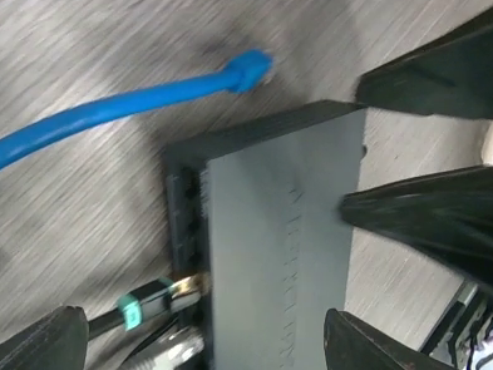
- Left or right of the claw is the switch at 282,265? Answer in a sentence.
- Relative to the gripper, the switch at 282,265 is on the right.
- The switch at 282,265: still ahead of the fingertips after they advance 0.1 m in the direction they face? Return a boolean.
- false
